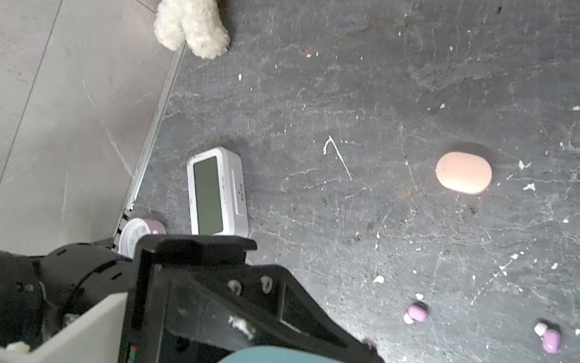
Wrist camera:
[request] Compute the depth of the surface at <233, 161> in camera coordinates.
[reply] Approx. 58.6 centimetres
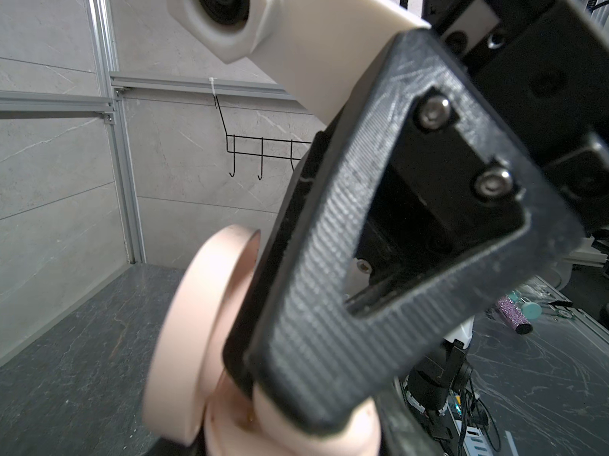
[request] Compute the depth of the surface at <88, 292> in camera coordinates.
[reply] Approx. 64.3 centimetres
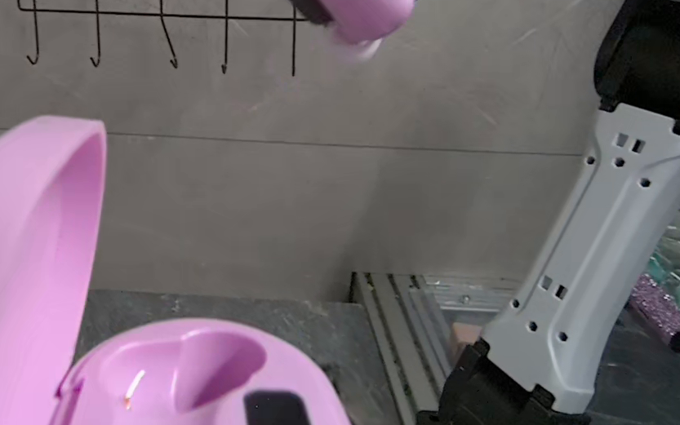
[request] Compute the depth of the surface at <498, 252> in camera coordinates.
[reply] Approx. 82.5 centimetres
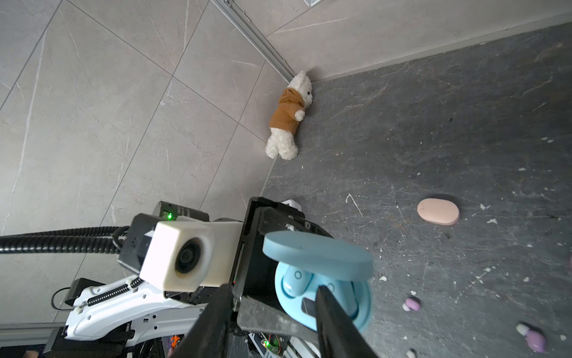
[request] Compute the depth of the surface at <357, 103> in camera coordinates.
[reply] Approx. 61.3 centimetres
